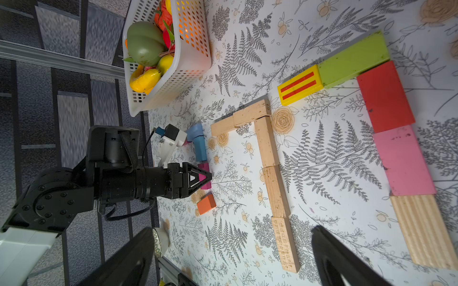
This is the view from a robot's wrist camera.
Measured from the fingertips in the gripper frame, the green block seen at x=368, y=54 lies 142 mm right, 92 mm up and 128 mm forward.
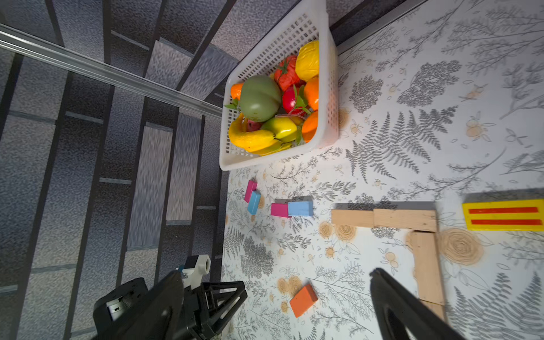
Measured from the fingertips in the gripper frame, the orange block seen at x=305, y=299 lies 57 mm right, 286 mm down and 166 mm forward.
